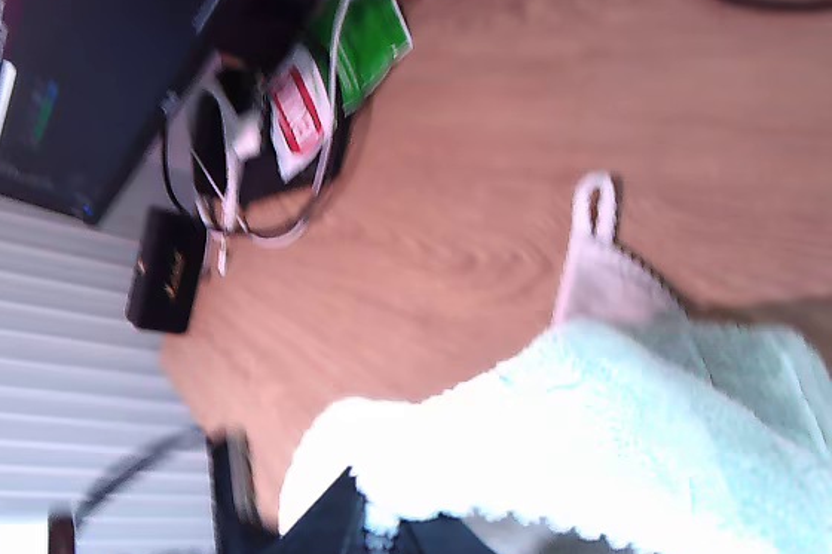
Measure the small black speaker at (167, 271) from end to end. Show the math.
Real size ≈ 15.4 cm
Edges: (155, 330), (180, 214)
Apparent size = √((180 − 155)² + (330 − 214)²) = 119 px
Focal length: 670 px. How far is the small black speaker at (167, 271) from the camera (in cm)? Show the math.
Depth = focal length × real size / apparent size = 670 × 15.4 / 119 = 86.7 cm
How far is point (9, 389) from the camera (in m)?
0.895
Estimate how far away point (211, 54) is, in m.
0.554
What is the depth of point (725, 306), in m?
0.277
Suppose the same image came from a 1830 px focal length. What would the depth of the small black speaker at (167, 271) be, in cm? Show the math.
Depth = focal length × real size / apparent size = 1830 × 15.4 / 119 = 236.8 cm
